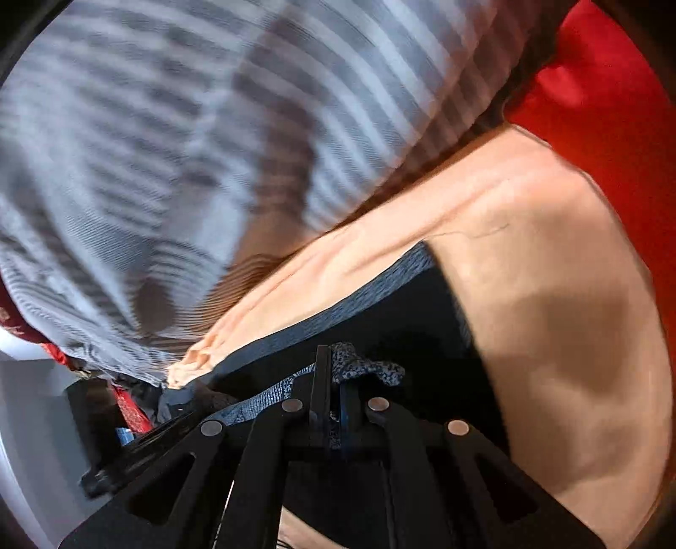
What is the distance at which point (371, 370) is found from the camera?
9.8cm

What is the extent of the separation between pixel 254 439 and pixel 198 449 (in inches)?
0.69

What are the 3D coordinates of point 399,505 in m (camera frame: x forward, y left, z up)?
(0.041, -0.015, -0.049)

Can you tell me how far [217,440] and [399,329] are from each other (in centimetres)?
10.7

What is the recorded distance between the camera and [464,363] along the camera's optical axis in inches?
4.41

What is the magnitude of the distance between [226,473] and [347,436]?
38 mm

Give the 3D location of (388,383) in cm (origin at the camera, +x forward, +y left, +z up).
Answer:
(9.7, -2.2, -3.9)

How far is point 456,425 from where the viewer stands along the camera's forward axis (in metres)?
0.07

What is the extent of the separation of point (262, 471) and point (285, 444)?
16 mm

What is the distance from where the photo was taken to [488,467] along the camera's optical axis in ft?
0.16

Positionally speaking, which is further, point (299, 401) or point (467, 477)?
point (299, 401)

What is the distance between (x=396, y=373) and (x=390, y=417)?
29mm

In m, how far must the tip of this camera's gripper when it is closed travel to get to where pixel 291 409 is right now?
0.06

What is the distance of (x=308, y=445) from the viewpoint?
65 millimetres

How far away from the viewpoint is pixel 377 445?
0.210 feet

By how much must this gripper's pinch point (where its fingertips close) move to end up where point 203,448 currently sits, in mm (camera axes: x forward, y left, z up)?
(-73, 38, -10)

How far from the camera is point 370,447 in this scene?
6.4cm

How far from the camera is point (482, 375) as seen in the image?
105 mm

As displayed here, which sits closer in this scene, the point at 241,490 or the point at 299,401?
the point at 241,490

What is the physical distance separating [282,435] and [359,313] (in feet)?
0.34

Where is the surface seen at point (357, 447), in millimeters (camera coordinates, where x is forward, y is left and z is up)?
(64, -7, -46)

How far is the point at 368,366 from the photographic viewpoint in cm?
10.0

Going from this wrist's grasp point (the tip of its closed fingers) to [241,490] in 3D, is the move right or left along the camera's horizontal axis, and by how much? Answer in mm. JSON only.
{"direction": "left", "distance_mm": 22}

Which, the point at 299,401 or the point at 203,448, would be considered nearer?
the point at 203,448
